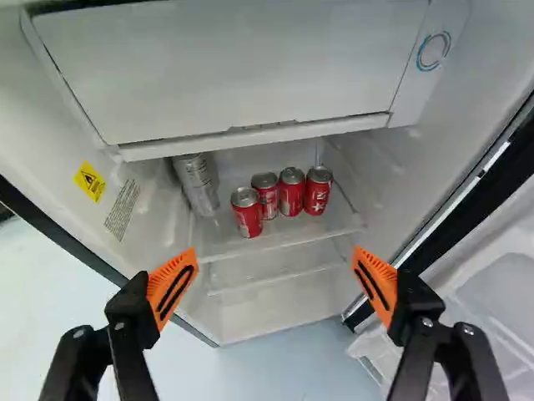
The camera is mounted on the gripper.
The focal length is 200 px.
Q: distance between the fridge near x=401, y=95 and the red drink can near x=319, y=177? Give it in cm.
19.5 cm.
checking depth order, the red drink can near x=319, y=177 or the fridge near x=401, y=95 nearer the camera?
The fridge.
Quick check: width of the red drink can near x=319, y=177? Give it in cm.
4.9 cm.
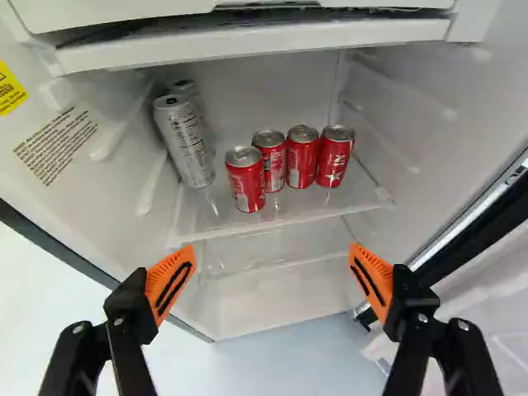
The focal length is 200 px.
Q: distance between the red drink can near x=303, y=138 and the fridge near x=424, y=76? Give it in cm.
17.5 cm.
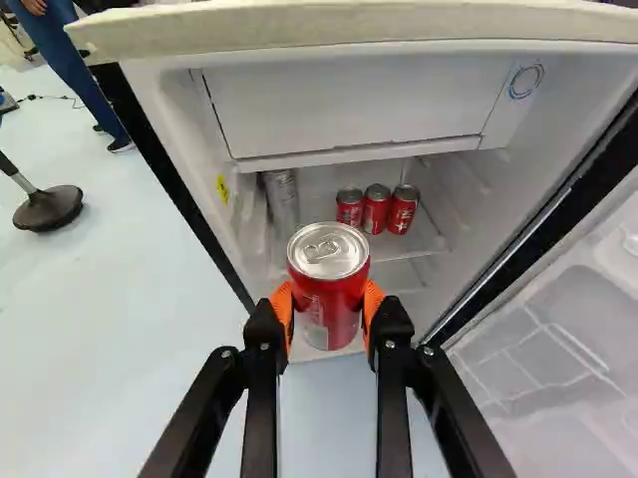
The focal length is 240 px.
Q: distance between the fridge near x=510, y=129 and the red drink can near x=329, y=253? Give it in cm.
35.7 cm.
